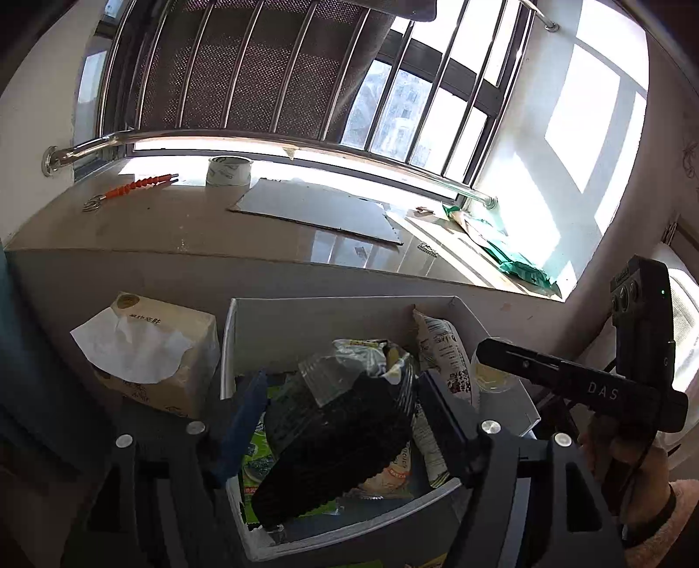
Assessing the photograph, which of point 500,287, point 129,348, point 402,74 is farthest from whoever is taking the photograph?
point 402,74

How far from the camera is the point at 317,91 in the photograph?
508 mm

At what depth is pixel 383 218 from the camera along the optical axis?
502 mm

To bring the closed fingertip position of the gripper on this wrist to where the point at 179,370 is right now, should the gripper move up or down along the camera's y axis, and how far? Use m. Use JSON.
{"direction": "down", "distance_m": 0.024}

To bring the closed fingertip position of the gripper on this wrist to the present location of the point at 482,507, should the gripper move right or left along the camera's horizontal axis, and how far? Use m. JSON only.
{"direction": "right", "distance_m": 0.032}

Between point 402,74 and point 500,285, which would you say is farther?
point 402,74

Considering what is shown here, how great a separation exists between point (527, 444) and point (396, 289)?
1.006 ft

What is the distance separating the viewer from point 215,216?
1.130ft

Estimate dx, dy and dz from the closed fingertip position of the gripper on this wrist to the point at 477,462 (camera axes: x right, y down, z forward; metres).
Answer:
(0.039, 0.012, -0.069)

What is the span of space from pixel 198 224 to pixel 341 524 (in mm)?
390

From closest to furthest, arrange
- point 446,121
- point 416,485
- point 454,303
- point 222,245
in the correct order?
point 416,485 < point 222,245 < point 454,303 < point 446,121

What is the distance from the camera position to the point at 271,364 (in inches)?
11.74

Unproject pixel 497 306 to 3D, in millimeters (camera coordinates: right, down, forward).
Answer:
(293, 8, 455)

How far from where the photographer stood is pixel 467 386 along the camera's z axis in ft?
0.884

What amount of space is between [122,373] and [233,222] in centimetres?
25.3

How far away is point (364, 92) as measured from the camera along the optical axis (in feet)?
1.775

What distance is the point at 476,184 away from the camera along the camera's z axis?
0.855m

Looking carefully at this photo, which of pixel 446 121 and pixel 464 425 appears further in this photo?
pixel 446 121

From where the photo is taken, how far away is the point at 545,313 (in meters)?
0.542

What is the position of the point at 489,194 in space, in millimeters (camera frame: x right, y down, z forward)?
(519, -388, 801)

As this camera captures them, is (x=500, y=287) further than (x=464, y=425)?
Yes

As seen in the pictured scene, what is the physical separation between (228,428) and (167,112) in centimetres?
75.3

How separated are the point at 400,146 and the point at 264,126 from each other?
0.372 metres

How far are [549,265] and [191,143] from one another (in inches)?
42.68

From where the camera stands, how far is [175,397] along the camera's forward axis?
20.2 cm

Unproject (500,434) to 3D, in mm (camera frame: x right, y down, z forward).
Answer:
(48, 41, 65)

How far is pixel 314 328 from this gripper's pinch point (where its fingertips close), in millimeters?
154
